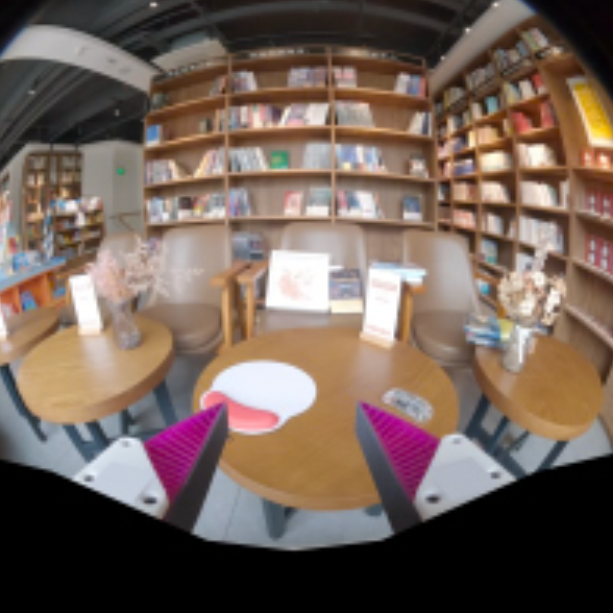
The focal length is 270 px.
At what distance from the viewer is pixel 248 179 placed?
2311 mm

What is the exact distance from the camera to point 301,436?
0.46m

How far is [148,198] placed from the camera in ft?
7.16

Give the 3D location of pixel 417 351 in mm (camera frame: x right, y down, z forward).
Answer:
(327, 133, 753)

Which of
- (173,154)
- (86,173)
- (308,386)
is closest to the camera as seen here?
(308,386)

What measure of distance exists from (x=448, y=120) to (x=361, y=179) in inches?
93.44

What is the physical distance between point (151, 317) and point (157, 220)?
149.5 cm

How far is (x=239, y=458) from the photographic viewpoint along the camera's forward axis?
1.324ft

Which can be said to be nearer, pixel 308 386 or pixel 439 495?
pixel 439 495

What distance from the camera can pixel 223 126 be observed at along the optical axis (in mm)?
1846

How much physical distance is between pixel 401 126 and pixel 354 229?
153.8 cm

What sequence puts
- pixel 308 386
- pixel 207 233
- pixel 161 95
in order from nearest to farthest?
pixel 308 386 → pixel 207 233 → pixel 161 95

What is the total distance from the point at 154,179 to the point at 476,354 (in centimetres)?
269.4

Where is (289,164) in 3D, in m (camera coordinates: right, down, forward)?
(-0.145, -1.289, 2.245)

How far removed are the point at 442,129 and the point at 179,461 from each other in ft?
15.98

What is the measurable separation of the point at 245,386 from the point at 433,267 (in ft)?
3.86

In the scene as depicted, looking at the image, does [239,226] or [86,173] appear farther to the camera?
[86,173]

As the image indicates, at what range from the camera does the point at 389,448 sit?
0.337 ft

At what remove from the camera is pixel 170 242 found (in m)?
1.41

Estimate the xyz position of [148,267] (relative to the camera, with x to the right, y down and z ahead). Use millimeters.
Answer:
(-427, -105, 650)

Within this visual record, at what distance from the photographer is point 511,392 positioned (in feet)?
1.74

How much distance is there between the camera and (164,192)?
2.31m

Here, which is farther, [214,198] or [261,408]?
[214,198]
